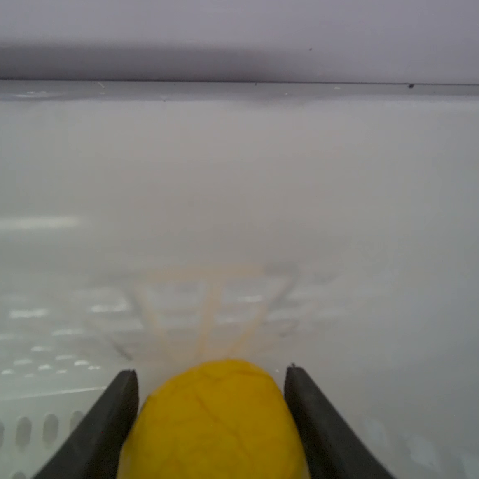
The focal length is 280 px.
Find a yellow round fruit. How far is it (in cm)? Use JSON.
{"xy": [214, 426], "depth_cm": 7.3}
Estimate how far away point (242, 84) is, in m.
0.157
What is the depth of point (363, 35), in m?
0.144
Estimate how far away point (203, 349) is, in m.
0.119
